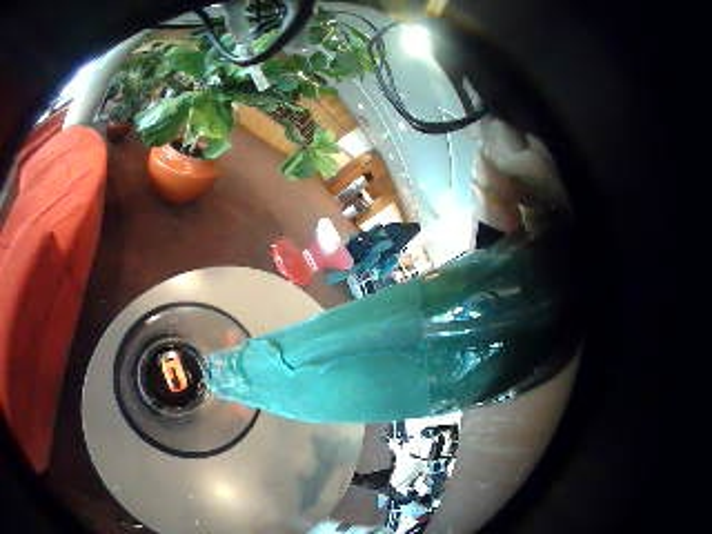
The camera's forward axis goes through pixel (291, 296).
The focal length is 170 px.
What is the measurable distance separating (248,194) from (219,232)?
40.31 inches

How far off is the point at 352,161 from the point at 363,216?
2.127m

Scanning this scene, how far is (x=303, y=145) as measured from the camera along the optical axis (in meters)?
1.207

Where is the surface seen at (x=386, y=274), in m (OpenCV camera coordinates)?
(1.589, -0.354, 2.488)

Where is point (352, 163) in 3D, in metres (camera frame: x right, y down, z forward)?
(2.247, -4.716, 4.670)

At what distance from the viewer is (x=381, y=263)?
243.0cm

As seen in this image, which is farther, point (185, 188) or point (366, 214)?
point (366, 214)

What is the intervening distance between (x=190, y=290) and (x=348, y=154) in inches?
268.28

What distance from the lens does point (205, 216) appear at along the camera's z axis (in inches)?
56.26

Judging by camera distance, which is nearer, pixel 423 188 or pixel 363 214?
pixel 423 188

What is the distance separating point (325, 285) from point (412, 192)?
4.842 m

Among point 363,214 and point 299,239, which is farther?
point 363,214

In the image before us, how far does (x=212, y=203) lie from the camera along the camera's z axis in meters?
1.561

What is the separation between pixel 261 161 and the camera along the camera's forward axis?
3066 millimetres

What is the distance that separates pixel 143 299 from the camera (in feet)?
0.918

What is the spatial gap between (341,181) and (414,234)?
4.873m

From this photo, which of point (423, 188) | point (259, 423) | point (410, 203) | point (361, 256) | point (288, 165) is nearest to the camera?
point (259, 423)

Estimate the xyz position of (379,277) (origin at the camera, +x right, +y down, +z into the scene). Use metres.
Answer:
(1.519, -0.326, 2.589)

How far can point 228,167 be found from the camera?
2071 mm

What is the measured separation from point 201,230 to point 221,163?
5.329 ft

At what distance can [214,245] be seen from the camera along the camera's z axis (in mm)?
1375

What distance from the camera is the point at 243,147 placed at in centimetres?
286.2

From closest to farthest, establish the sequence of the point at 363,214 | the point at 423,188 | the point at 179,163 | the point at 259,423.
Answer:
the point at 259,423 → the point at 179,163 → the point at 423,188 → the point at 363,214
